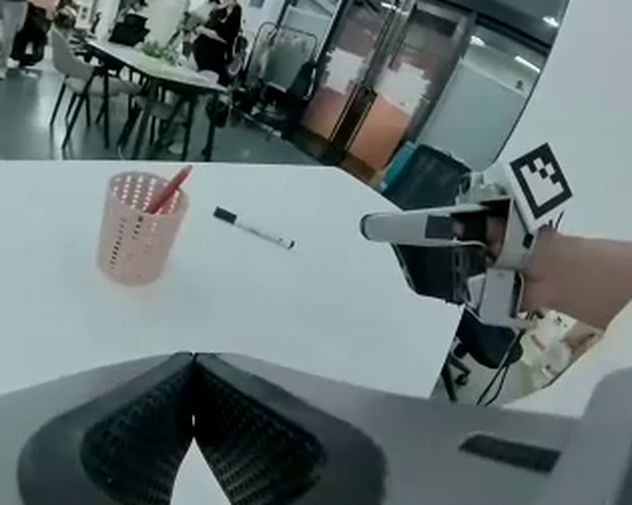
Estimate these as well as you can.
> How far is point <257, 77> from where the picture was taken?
About 3979 millimetres
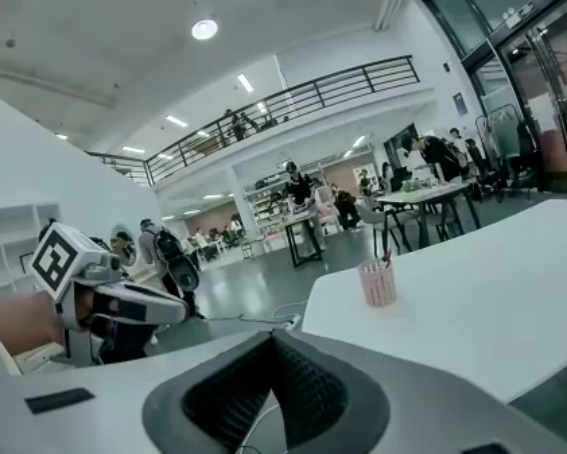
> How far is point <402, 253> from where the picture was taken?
About 2435 millimetres
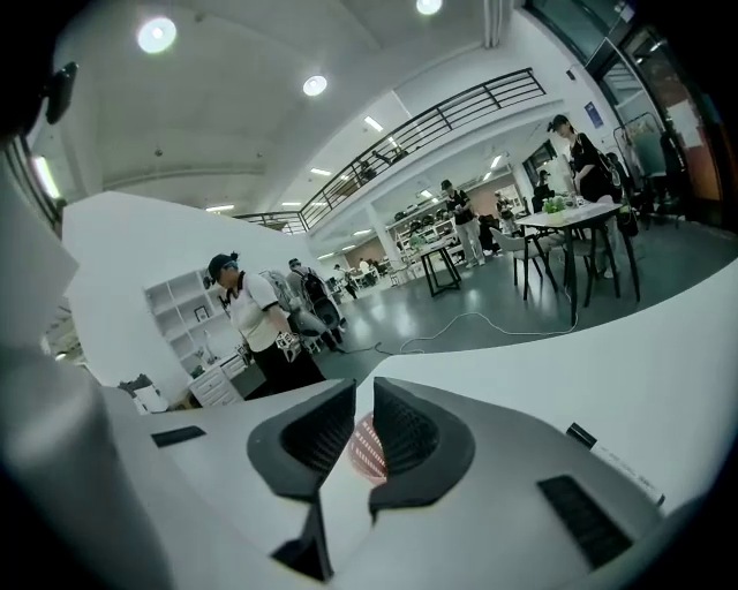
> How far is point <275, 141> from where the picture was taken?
About 3783 millimetres
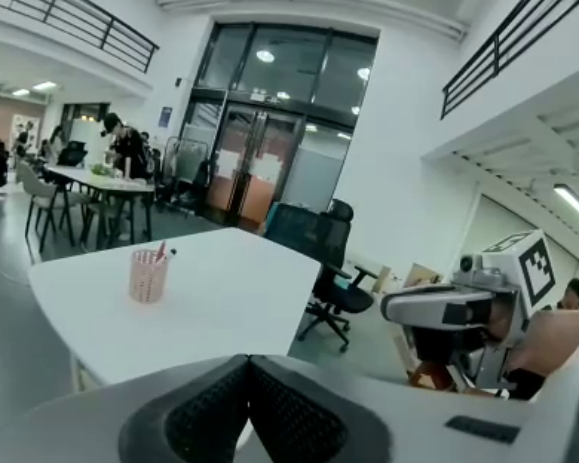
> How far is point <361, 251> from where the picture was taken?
About 3829 millimetres
